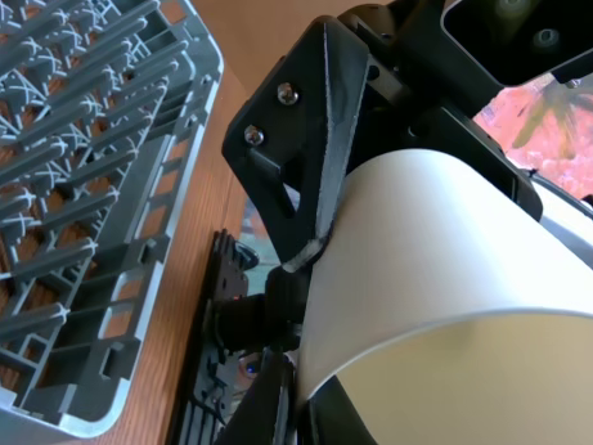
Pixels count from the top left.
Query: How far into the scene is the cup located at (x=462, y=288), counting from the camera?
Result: 2.6 inches
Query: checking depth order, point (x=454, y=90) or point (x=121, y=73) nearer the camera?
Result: point (x=454, y=90)
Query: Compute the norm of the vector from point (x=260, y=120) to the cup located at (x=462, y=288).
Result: 3.9 inches
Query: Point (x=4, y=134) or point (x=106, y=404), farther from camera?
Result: point (x=4, y=134)
